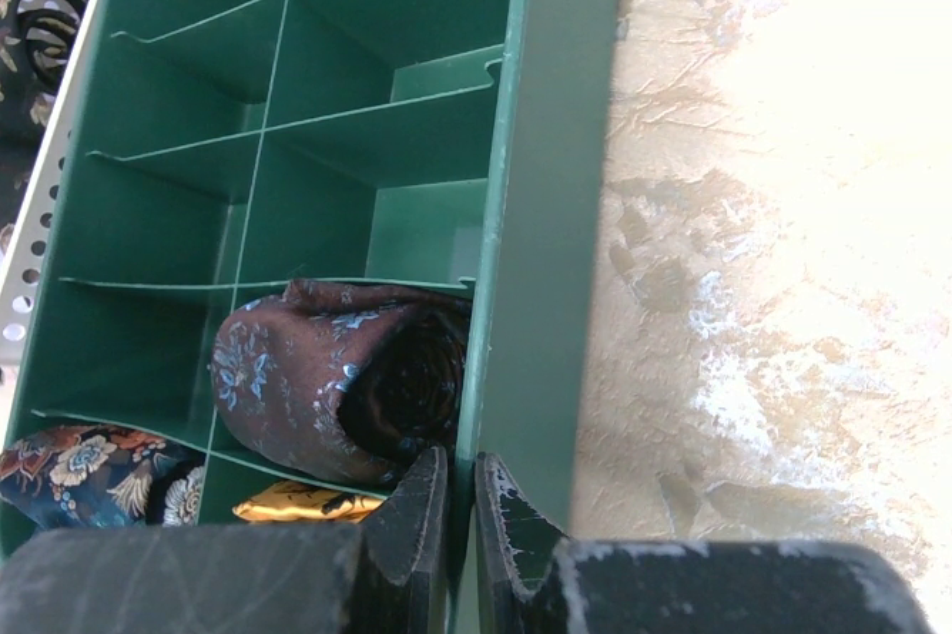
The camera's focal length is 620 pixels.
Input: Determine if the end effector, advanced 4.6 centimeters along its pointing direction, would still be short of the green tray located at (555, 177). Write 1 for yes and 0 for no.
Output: 1
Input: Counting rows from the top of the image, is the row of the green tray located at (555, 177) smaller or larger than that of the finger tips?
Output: smaller
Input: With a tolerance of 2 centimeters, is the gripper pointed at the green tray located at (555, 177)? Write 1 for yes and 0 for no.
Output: 0
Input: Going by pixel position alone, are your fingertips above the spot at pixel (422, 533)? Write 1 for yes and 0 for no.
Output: 1
